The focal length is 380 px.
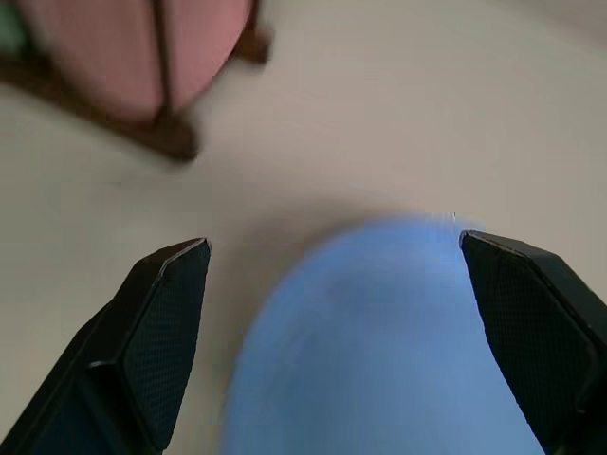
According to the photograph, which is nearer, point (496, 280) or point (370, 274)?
point (496, 280)

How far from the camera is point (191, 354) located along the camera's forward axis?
0.083 meters

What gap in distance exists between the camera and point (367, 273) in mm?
180

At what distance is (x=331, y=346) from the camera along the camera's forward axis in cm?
16.6

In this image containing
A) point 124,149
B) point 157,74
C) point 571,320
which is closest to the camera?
point 571,320

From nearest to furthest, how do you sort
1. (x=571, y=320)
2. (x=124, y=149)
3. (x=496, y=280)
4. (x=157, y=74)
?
(x=571, y=320) < (x=496, y=280) < (x=157, y=74) < (x=124, y=149)

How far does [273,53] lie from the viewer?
26.2 cm

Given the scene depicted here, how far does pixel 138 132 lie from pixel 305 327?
131mm

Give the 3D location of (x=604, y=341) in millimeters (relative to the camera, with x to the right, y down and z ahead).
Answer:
(47, 18, 57)

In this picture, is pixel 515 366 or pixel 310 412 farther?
pixel 310 412

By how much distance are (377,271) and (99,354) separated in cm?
14.1

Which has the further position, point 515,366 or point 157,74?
point 157,74

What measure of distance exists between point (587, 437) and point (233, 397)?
119 mm

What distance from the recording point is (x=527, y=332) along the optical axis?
7.3cm

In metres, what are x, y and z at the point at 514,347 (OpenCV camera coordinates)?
(0.045, 0.025, 0.078)

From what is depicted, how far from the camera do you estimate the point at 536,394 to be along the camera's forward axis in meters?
0.071

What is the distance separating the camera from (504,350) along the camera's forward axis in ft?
0.267

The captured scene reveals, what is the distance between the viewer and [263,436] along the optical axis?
145 millimetres

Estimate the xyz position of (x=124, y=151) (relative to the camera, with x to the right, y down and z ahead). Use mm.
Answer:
(-95, -41, 203)

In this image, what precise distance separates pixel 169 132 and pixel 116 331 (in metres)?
0.153

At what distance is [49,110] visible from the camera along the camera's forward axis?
0.204 meters
